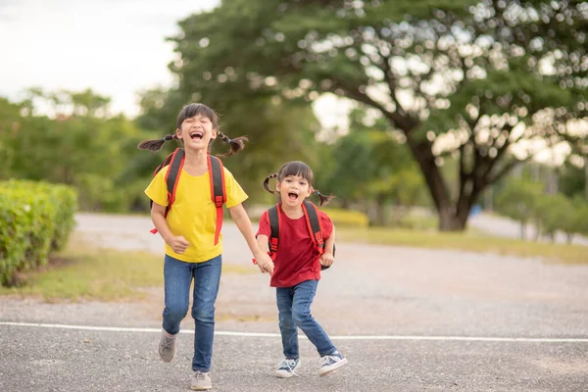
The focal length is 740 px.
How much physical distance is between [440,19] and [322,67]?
448 cm

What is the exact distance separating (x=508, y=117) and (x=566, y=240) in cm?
2597

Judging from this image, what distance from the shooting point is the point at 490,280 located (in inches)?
452

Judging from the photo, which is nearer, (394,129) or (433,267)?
(433,267)

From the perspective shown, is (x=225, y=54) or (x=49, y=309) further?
(x=225, y=54)

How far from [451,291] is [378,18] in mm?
13627

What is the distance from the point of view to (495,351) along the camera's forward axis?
19.3 ft

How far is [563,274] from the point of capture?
12453 mm

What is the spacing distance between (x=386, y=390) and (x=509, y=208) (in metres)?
47.2

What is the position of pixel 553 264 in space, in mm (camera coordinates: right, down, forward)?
(5011, 1317, 14289)

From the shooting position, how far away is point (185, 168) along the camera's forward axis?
4.57 metres

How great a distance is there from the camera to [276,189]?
16.4 ft

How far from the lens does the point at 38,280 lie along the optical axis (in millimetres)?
8914

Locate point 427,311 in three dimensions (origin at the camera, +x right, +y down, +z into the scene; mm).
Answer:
(1500, 1291, 8289)

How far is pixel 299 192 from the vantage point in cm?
479

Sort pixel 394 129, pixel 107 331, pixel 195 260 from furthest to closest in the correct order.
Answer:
1. pixel 394 129
2. pixel 107 331
3. pixel 195 260

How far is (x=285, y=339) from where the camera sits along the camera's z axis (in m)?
4.98

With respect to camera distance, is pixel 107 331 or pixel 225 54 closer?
pixel 107 331

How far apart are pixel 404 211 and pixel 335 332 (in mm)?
71807

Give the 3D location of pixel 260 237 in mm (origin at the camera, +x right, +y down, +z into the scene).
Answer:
(-217, 268, 4750)

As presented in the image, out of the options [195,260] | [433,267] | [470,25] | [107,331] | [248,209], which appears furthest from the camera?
[248,209]

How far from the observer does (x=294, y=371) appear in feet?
16.5

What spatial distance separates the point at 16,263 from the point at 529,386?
18.8 feet
